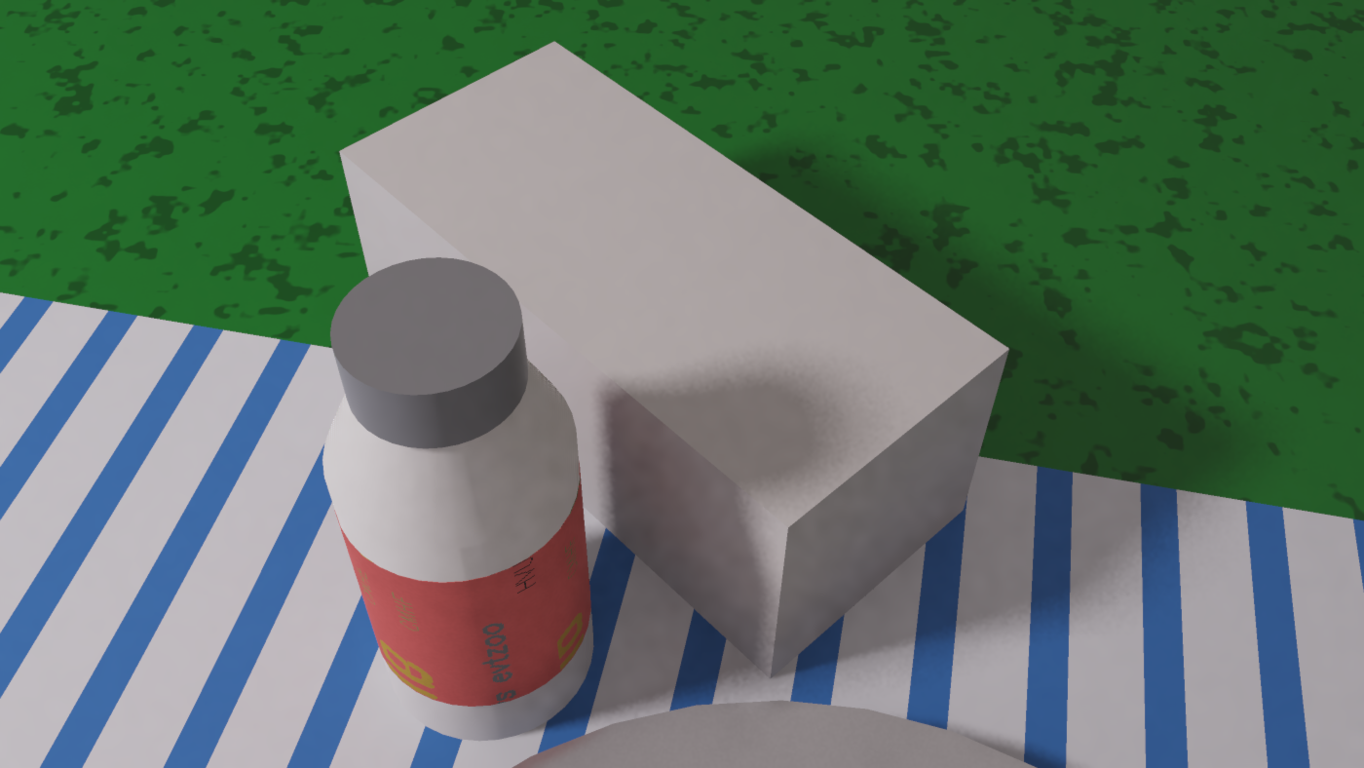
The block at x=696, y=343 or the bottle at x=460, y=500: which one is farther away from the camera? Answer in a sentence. The block lies farther out.
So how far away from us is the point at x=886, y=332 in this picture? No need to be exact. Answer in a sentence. I'd say 27 centimeters.
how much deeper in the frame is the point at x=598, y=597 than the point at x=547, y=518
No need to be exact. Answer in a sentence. My estimate is 7 centimeters.
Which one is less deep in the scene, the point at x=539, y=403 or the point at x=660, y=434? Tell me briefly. the point at x=539, y=403
